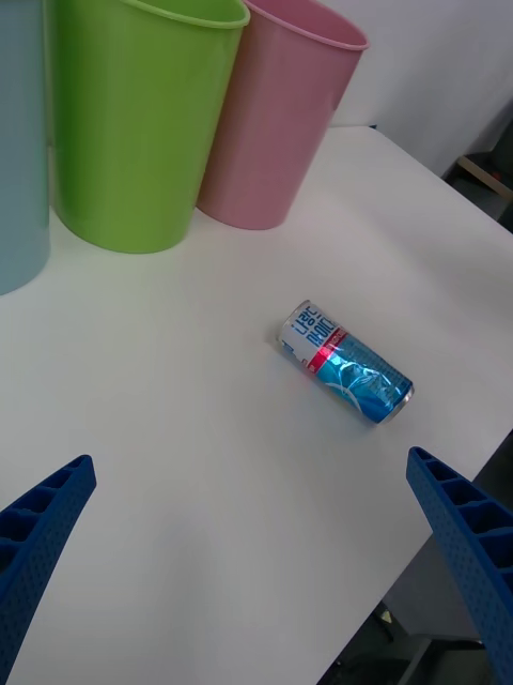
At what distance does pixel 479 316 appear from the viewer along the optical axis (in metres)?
0.588

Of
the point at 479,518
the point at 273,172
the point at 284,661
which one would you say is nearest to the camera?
the point at 479,518

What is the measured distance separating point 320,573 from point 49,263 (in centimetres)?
34.3

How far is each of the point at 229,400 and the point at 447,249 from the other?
1.643ft

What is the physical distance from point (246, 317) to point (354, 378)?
0.125 metres

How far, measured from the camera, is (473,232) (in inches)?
29.63

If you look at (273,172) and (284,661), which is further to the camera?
(273,172)

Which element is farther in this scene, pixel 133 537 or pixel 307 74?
pixel 307 74

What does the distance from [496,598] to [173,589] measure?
0.227 metres

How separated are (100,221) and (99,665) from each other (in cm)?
33.8

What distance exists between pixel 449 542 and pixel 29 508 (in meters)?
0.121

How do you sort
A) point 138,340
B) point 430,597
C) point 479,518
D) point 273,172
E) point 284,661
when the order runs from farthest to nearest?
point 430,597
point 273,172
point 138,340
point 284,661
point 479,518

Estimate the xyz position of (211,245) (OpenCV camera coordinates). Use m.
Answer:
(-0.050, -0.113, 0.480)

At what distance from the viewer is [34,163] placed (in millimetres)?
283

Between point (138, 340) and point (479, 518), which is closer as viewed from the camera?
point (479, 518)

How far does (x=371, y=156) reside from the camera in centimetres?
81.7

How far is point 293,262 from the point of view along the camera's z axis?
51.3cm

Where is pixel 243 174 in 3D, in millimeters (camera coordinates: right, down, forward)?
(-13, -188, 464)

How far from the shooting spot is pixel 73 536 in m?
0.261

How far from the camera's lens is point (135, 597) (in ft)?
0.841

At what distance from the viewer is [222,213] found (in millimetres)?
505

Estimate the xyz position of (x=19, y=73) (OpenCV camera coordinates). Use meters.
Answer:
(-0.134, -0.155, 0.238)

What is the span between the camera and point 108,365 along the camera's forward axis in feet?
1.105
